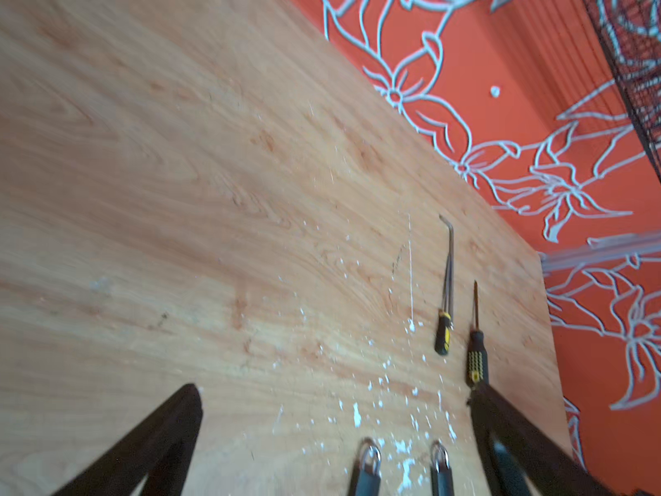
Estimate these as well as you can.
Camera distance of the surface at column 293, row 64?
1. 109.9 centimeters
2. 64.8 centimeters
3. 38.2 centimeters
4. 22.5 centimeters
3
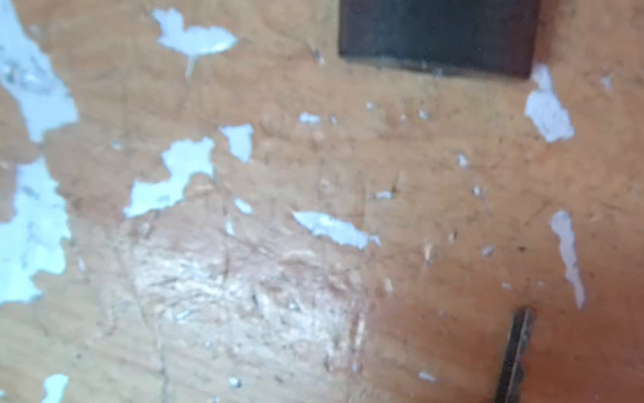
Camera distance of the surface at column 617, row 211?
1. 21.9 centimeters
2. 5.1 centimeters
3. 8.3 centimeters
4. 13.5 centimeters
3
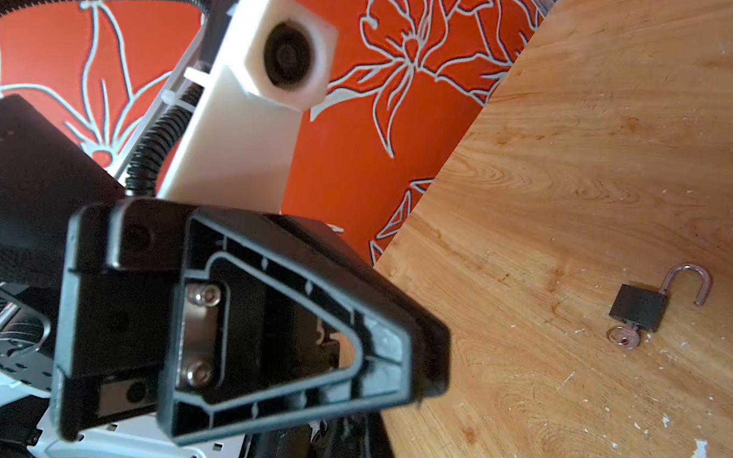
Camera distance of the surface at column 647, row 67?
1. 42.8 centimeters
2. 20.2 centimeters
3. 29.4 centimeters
1
